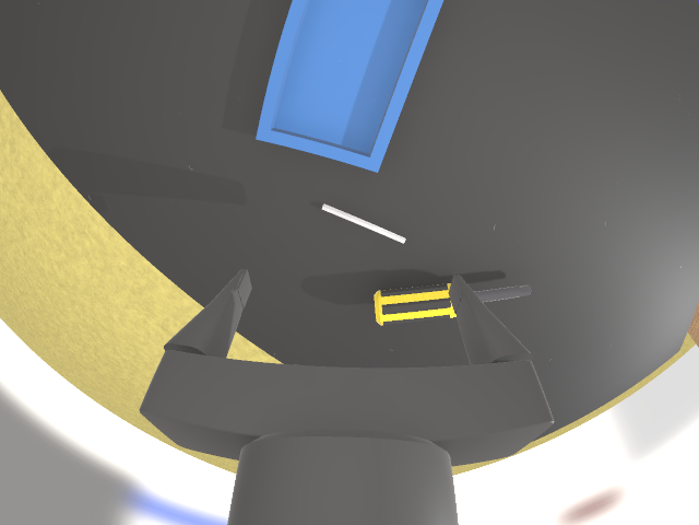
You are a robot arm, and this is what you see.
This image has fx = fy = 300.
**Question:** Assess if the tray at [344, 76] is at a larger distance from the camera than the screwdriver at [429, 302]. Return a boolean.
**Answer:** False

**Question:** Roughly how much farther back than pixel [350, 51] is pixel [397, 146] (millimeters)? Roughly is fine.
**Answer:** Looks like 34 mm.

**Question:** Along the viewing direction, how far away is pixel [636, 106] (millimeters)? Roughly is fine.
**Answer:** Approximately 123 mm.

**Question:** Order pixel [116, 103] and pixel [67, 217] by distance to the camera: which is closest?
**Answer:** That would be pixel [116, 103].

**Question:** How far back from the lens is pixel [400, 216] (millimeters)? Roughly is fine.
**Answer:** About 188 mm from the camera.

**Question:** How far from the camera would you say pixel [530, 26] is (millimeters)? Roughly is fine.
**Answer:** I'd say 110 mm.

